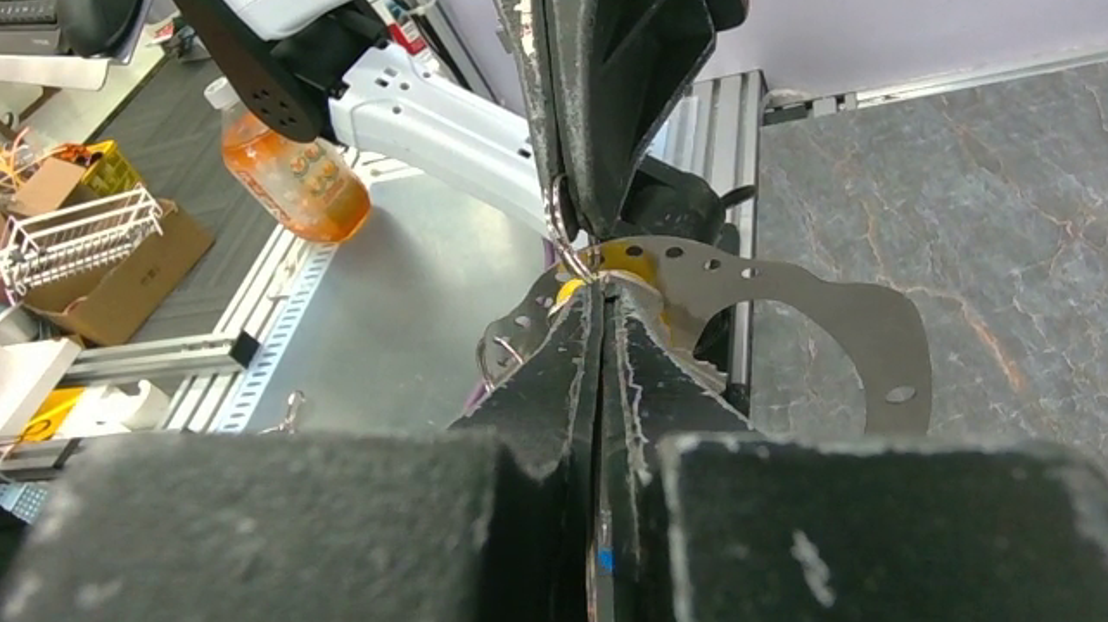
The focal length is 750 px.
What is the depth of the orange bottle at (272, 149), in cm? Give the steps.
True span: about 20.5 cm
Endpoints: (209, 86), (355, 232)
Span in the image = sqrt((355 - 209)^2 + (232 - 86)^2) = 206 px
Distance from the camera = focal length * true span / span in the image = 750 * 20.5 / 206 = 74.6 cm
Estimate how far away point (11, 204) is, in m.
2.470
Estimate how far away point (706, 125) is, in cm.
72.6
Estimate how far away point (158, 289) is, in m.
2.420
